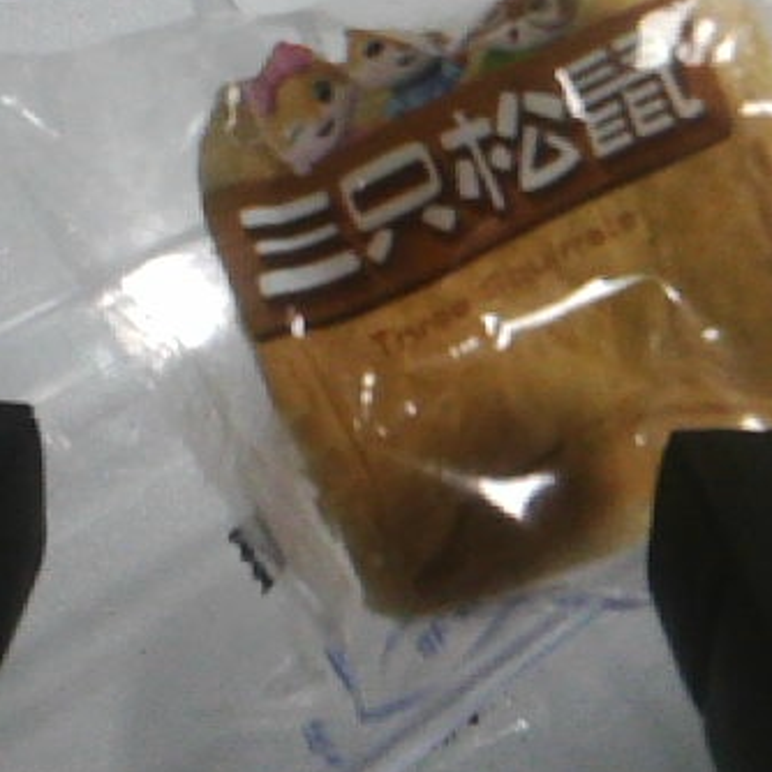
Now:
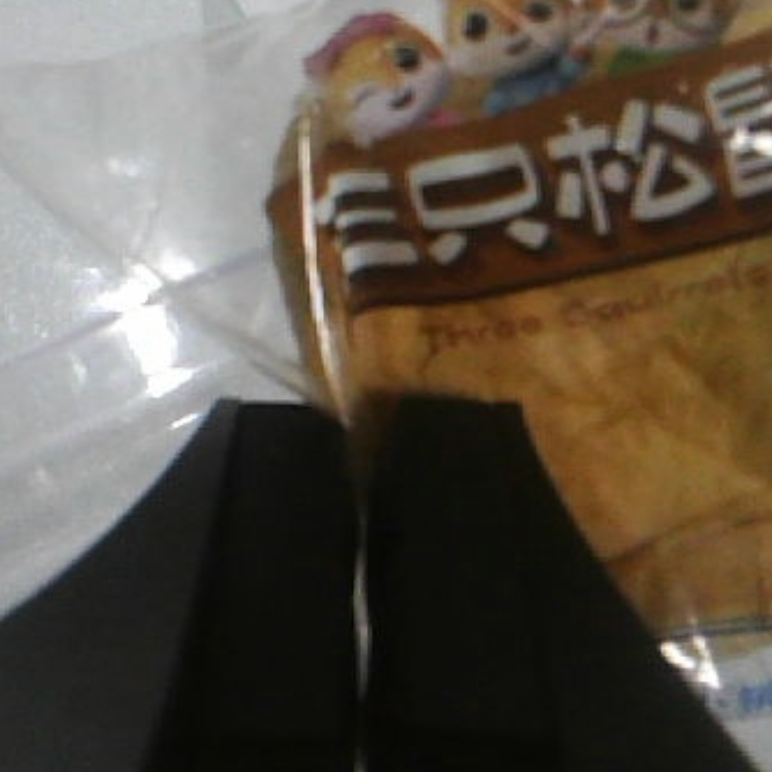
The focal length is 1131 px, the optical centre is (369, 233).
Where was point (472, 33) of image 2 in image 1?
moved
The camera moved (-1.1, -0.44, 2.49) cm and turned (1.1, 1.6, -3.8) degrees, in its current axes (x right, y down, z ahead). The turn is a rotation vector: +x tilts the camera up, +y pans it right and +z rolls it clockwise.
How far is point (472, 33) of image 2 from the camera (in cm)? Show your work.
Same point in image 1: it moved, so can't triangulate
Estimated depth: about 13.4 cm
